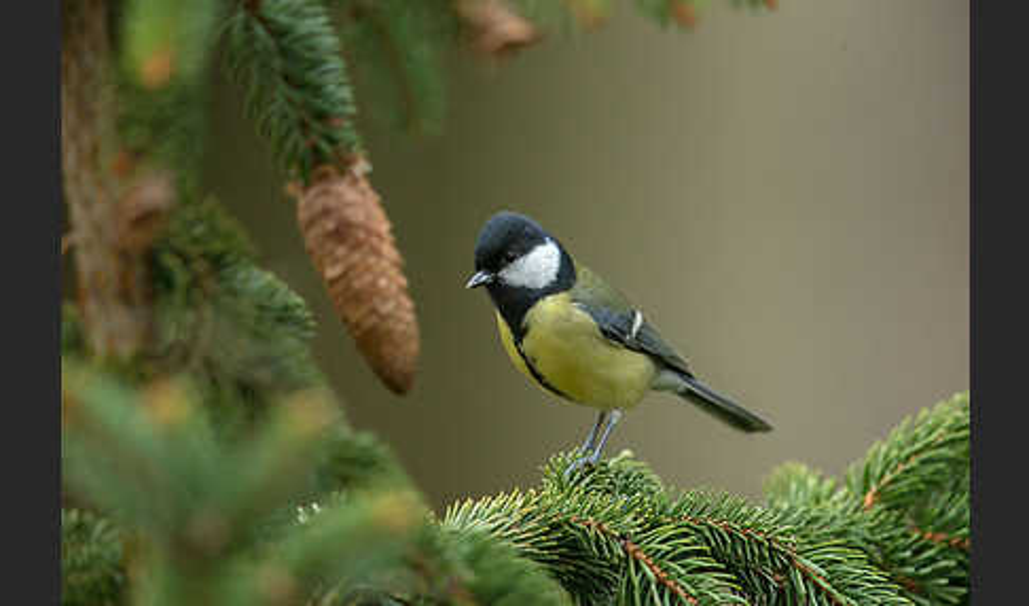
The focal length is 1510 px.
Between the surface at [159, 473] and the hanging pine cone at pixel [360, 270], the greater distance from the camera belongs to the hanging pine cone at pixel [360, 270].
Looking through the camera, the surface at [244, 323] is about 24.0 inches away.
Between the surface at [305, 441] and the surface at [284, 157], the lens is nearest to the surface at [305, 441].
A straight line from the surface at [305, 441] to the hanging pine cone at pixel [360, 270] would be 7.3 inches long.
